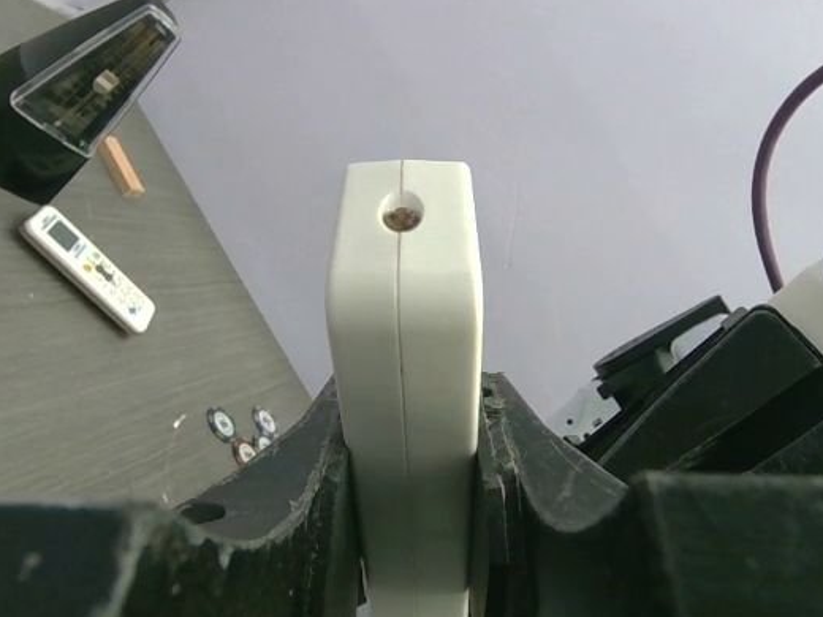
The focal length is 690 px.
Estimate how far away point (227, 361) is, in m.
0.758
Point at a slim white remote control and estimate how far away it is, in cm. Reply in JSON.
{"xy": [49, 231], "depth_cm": 57.3}
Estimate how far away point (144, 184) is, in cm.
82.1
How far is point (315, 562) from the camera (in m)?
0.075
